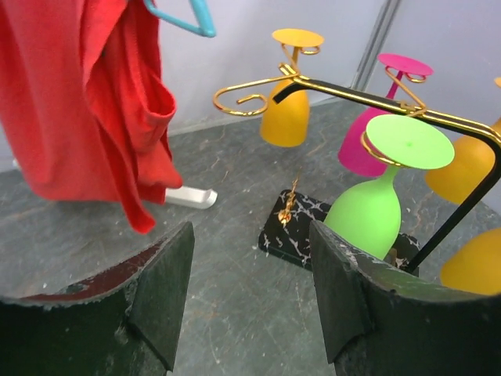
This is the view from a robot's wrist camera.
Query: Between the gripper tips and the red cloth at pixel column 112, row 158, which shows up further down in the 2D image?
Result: In the 2D image, the gripper tips appear further down.
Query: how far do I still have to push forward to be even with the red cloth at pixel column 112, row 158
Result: Something like 5.7 inches.
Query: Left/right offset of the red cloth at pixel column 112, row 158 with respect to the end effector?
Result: For the red cloth at pixel column 112, row 158: 5.7 inches left.
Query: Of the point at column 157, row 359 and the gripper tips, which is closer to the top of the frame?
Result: The gripper tips are closer to the top edge than the point at column 157, row 359.
